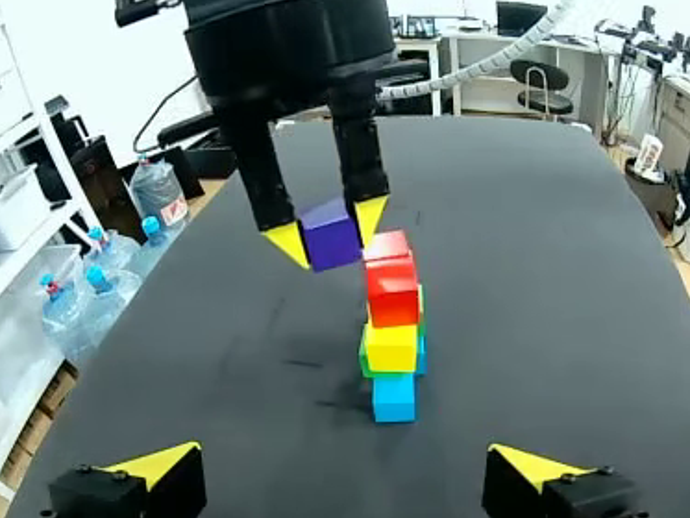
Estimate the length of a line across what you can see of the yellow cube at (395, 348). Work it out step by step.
Actual size ~ 3.3 cm
Opposite edges: (365, 348), (417, 348)
Apparent size = 417 - 365 = 52 px
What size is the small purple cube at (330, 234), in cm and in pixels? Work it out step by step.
Actual size ~ 3.8 cm
Opposite edges: (324, 205), (338, 266)
Apparent size = sqrt((338 - 324)**2 + (266 - 205)**2) = 63 px
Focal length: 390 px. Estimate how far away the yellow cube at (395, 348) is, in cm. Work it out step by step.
Distance = focal length * actual size / apparent size = 390 * 3.3 / 52 = 24.8 cm
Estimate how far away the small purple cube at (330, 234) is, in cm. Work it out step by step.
Distance = focal length * actual size / apparent size = 390 * 3.8 / 63 = 23.5 cm
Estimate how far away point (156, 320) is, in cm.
41.7
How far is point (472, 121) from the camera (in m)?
0.710
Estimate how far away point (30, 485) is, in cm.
27.2
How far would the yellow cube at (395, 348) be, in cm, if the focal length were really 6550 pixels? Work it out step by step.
Distance = focal length * actual size / apparent size = 6550 * 3.3 / 52 = 415.7 cm
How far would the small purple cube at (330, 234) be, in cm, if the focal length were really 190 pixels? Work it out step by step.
Distance = focal length * actual size / apparent size = 190 * 3.8 / 63 = 11.5 cm
